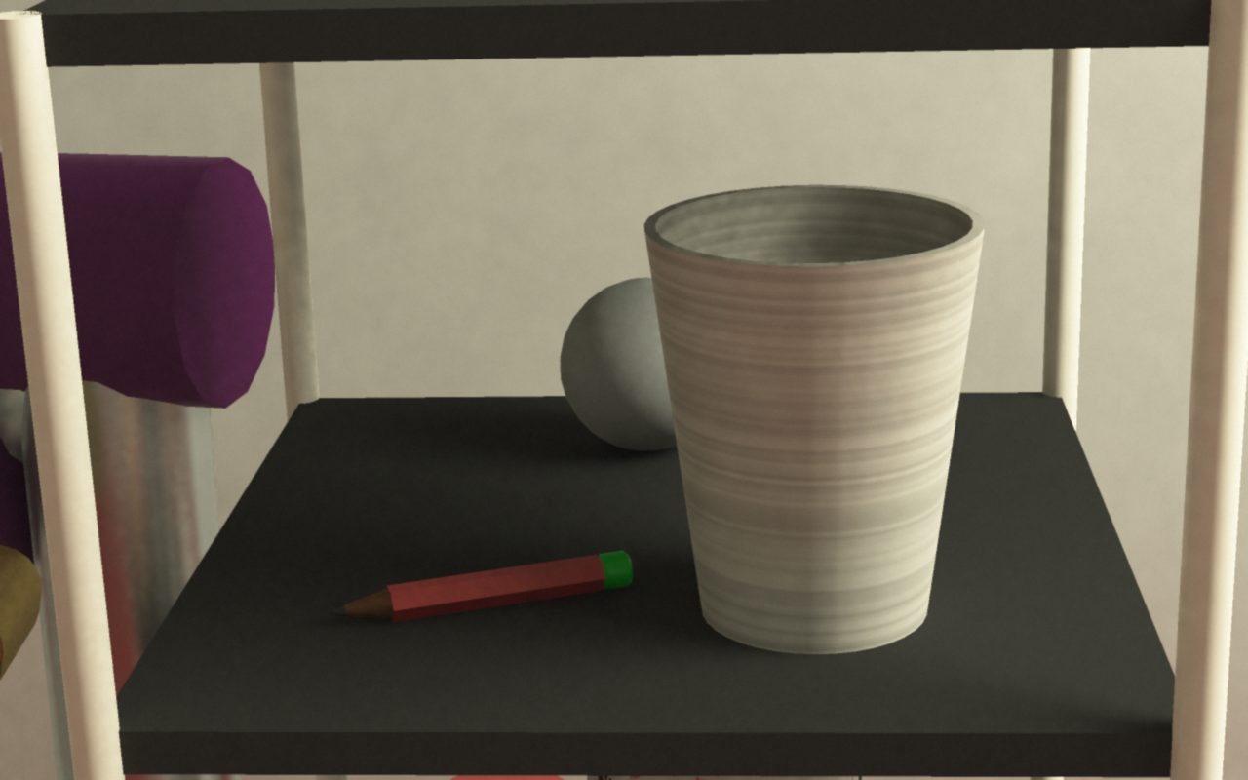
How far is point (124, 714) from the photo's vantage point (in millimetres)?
561

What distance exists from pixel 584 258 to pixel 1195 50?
1.171 feet

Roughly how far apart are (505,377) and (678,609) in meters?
0.71

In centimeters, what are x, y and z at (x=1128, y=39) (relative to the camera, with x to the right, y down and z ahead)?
(10.9, -7.6, 48.4)

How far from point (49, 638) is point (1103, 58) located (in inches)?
25.35

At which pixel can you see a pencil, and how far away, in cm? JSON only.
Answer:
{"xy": [493, 588], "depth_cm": 61.3}

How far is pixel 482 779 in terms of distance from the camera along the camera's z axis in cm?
99.9

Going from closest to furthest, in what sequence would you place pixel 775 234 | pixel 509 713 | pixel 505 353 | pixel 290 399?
pixel 509 713
pixel 775 234
pixel 290 399
pixel 505 353

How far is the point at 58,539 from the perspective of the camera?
530 mm

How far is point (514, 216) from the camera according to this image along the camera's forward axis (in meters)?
1.28

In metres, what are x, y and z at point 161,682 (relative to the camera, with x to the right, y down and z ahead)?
(-0.120, 0.076, 0.577)

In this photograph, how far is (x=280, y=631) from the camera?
0.61 m

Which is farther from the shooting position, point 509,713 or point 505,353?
point 505,353

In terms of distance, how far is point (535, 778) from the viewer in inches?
39.33

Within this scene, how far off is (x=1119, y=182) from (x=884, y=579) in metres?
0.69

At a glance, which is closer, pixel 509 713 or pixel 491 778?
pixel 509 713

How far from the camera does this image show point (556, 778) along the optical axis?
1.00 m

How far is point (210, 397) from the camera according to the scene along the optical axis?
32.25 inches
